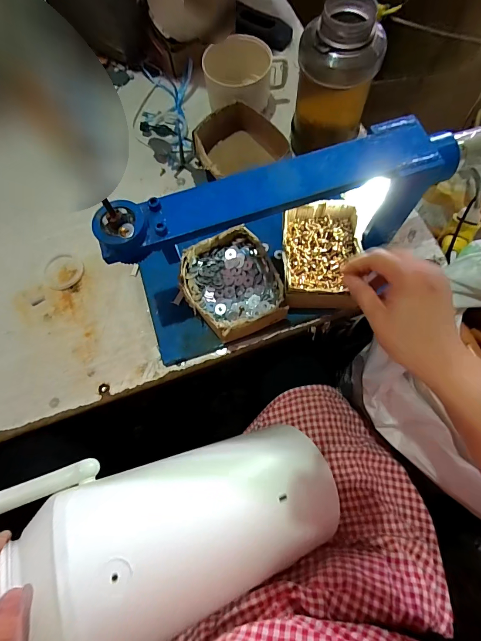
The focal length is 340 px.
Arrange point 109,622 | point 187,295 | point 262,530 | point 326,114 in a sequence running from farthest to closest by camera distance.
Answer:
point 326,114
point 187,295
point 262,530
point 109,622

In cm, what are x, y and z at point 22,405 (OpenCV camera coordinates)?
(-29.3, 11.5, 46.3)

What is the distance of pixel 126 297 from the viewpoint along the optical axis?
19.54 inches

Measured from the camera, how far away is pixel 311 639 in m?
0.275

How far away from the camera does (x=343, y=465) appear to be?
483 mm

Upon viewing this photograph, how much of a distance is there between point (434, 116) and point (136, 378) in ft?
3.334

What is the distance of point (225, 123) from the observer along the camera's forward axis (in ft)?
1.777

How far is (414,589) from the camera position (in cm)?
37.6

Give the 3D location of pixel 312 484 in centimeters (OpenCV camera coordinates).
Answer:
(8.1, 18.5, 38.6)

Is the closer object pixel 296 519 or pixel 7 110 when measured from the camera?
pixel 296 519

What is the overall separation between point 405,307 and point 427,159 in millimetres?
158

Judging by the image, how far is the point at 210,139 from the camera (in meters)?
0.545

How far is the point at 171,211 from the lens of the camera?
33.4 cm

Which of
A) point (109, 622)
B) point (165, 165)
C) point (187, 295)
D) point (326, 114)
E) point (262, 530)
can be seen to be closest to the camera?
point (109, 622)

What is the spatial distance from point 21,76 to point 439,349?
732 mm

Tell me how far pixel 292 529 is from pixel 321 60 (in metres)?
0.556

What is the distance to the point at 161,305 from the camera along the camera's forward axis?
1.568ft

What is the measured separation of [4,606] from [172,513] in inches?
5.34

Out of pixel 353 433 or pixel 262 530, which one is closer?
pixel 262 530

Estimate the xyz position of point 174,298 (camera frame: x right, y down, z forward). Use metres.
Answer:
(-0.092, -0.030, 0.476)

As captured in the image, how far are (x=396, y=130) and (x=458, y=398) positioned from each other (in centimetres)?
27.3

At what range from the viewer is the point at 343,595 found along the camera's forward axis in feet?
1.182
